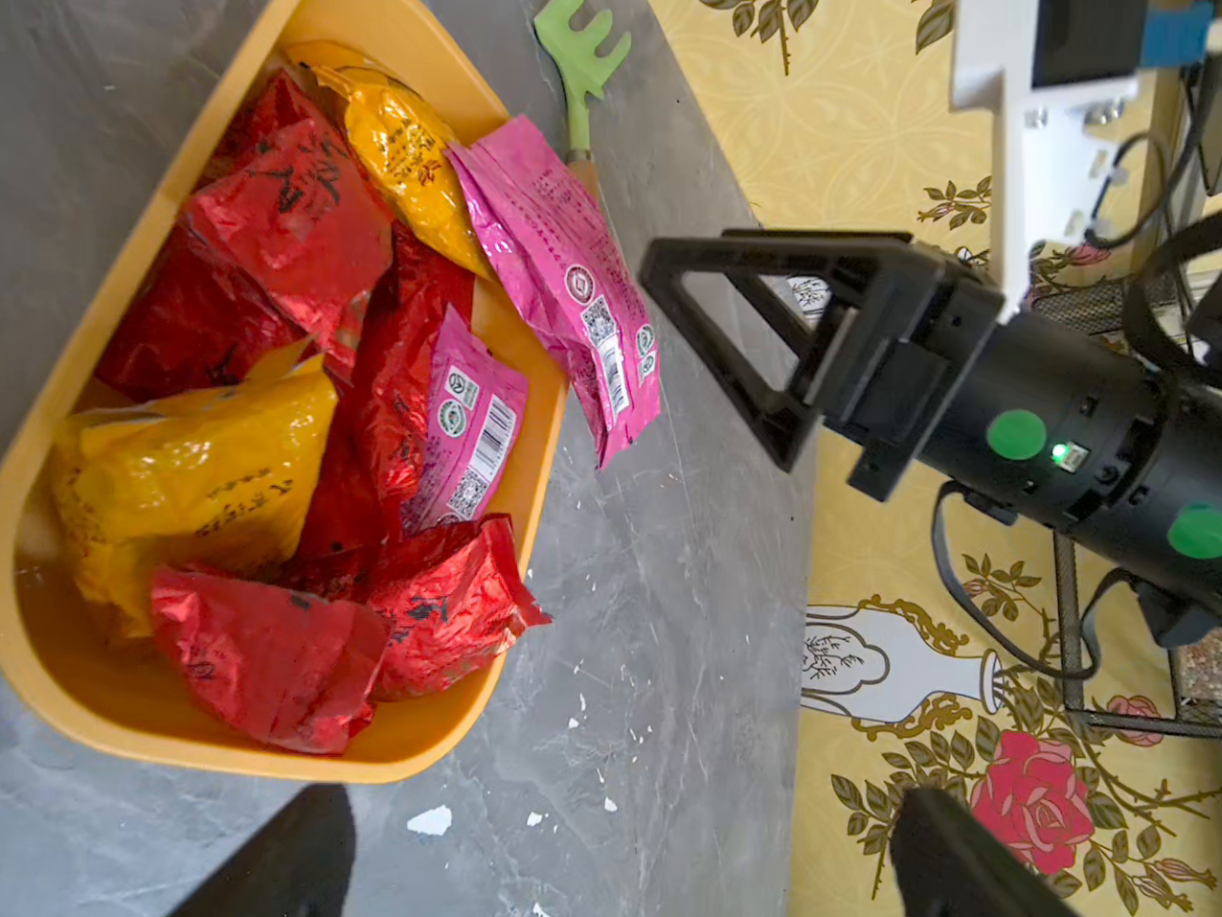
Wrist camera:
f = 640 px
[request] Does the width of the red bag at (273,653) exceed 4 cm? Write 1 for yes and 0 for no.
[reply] 1
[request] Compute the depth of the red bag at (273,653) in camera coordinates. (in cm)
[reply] 16.1 cm.
